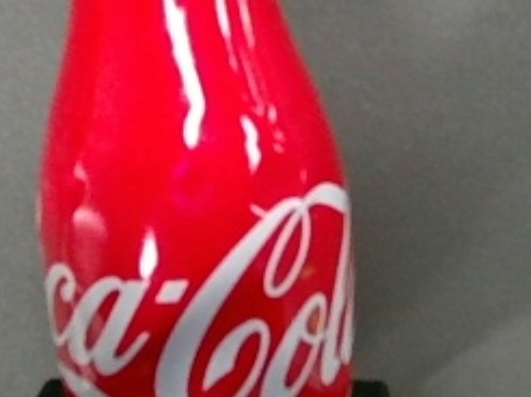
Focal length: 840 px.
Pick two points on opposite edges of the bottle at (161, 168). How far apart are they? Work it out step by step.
Actual size ≈ 4.3 cm
Edges: (42, 172), (340, 164)
Size in pixels = √((340 - 42)² + (172 - 164)²) = 298 px
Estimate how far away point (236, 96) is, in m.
0.113
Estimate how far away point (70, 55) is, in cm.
12.0
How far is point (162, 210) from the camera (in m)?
0.110
